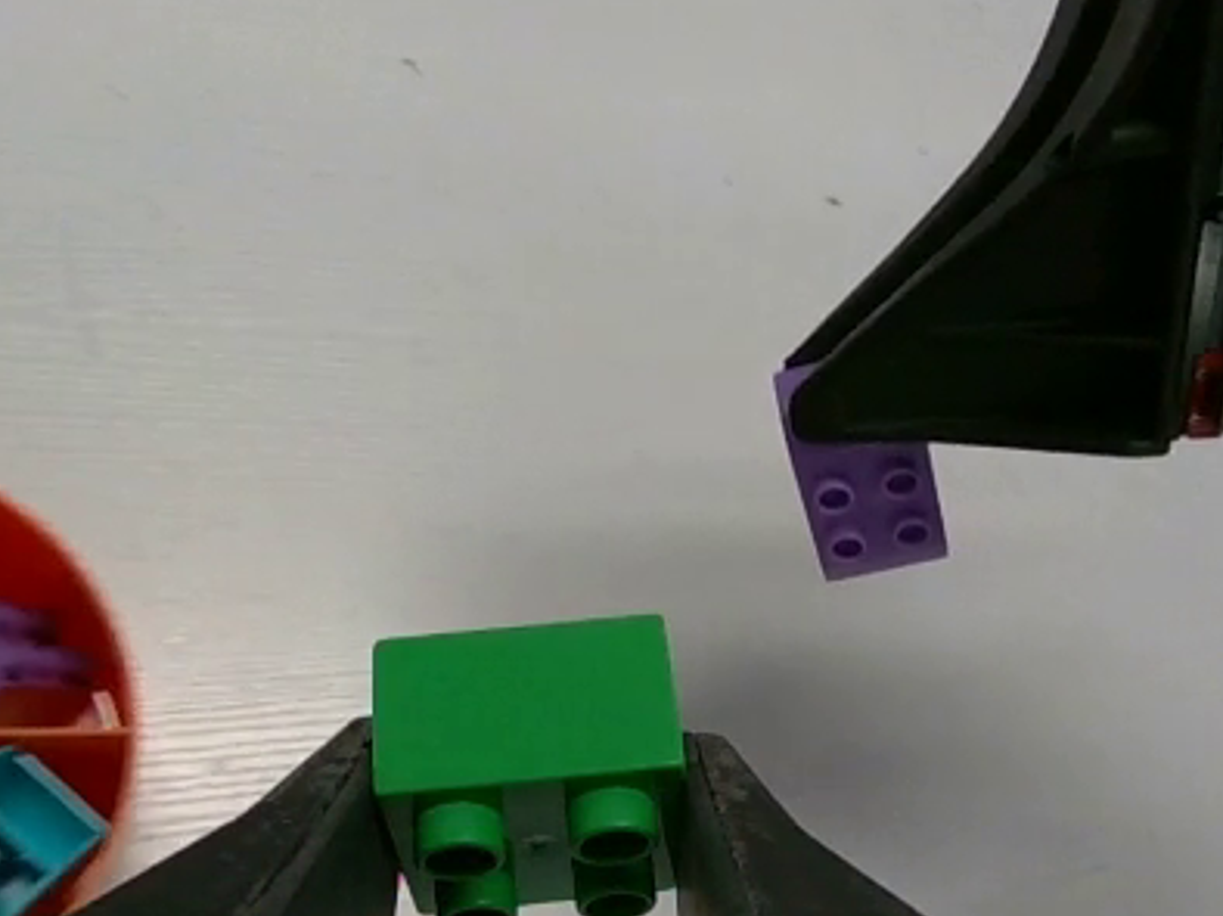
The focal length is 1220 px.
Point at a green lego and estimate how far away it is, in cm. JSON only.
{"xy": [529, 743], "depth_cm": 12.7}
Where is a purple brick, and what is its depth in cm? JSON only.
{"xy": [867, 492], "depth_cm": 30.6}
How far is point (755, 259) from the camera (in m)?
0.55
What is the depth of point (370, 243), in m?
0.48
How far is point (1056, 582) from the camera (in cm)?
54.5
